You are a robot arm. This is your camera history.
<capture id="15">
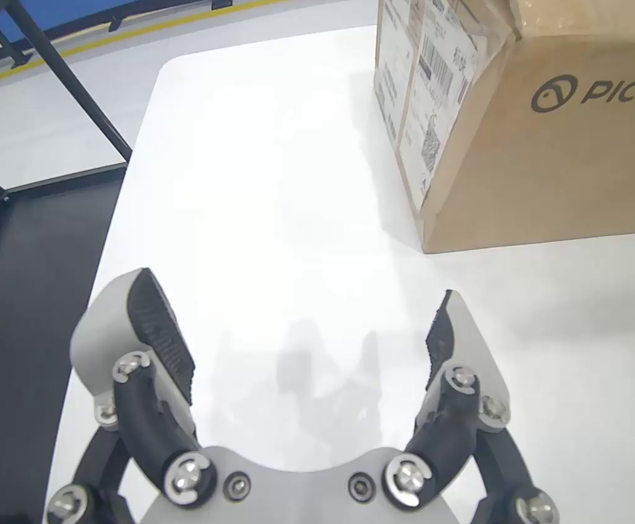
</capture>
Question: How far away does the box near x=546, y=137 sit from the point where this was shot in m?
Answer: ~0.157 metres

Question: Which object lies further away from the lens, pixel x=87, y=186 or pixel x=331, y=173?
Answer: pixel x=87, y=186

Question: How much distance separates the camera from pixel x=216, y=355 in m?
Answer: ~0.226 metres

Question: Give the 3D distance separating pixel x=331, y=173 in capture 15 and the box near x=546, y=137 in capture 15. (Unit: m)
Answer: ~0.182 metres

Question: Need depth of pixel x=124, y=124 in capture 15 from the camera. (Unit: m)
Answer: ~1.335 metres

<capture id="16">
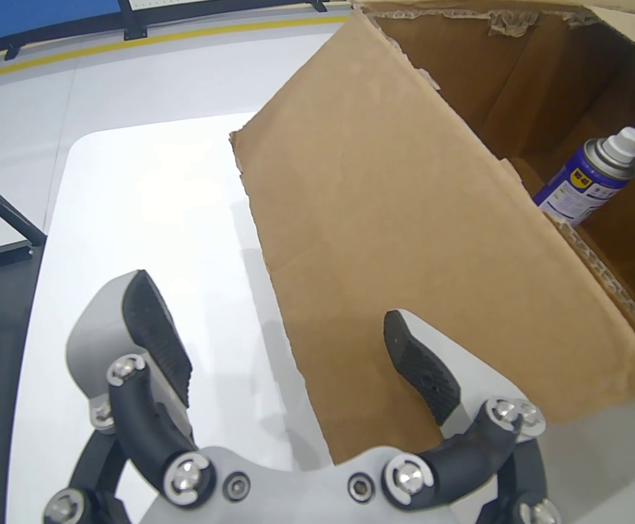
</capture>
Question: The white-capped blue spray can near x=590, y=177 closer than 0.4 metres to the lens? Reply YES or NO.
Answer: YES

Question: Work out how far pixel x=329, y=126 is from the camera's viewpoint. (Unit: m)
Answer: ~0.182 metres

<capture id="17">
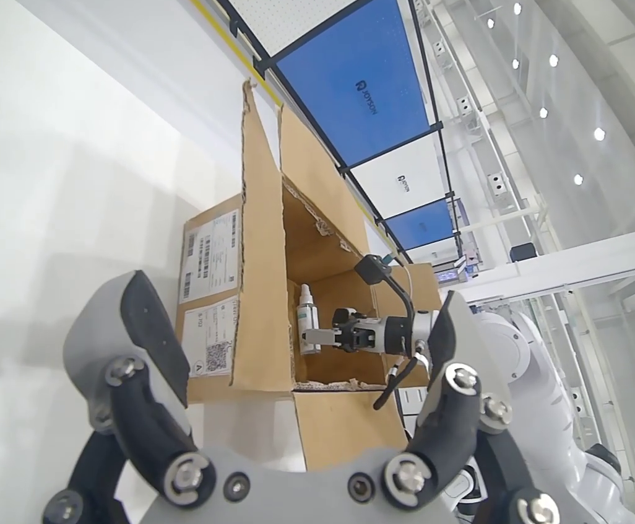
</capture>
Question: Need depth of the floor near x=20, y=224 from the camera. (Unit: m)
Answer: ~0.230 metres

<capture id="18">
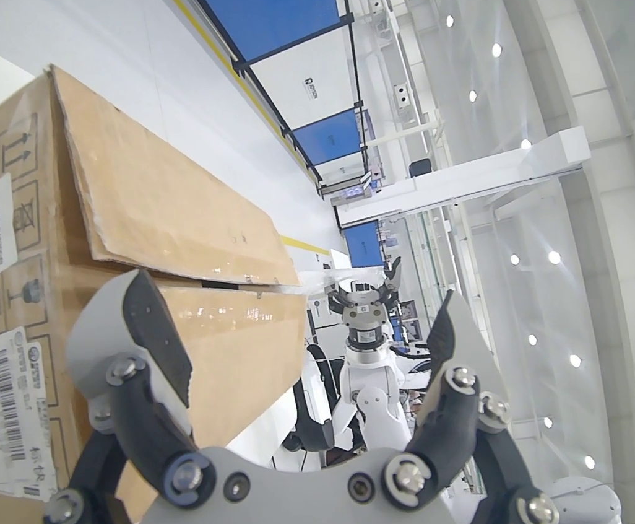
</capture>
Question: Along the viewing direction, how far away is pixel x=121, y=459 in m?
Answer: ~0.073 metres

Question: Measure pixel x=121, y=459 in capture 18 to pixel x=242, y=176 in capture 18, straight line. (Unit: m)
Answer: ~2.557 metres

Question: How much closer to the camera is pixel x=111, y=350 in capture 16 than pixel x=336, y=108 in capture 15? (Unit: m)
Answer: 0.268 metres

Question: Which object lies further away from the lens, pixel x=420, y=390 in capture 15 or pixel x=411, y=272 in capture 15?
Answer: pixel x=411, y=272 in capture 15

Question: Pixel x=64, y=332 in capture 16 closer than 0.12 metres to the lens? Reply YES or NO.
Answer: NO

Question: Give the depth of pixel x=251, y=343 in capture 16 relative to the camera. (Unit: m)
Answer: ~0.231 metres

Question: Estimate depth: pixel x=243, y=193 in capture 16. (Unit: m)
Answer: ~0.310 metres

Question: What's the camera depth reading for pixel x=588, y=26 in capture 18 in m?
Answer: ~3.996 metres

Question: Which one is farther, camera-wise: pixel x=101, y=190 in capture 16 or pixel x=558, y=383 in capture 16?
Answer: pixel x=101, y=190 in capture 16

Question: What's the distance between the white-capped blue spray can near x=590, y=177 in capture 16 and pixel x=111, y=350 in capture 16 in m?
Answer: ~0.315 metres

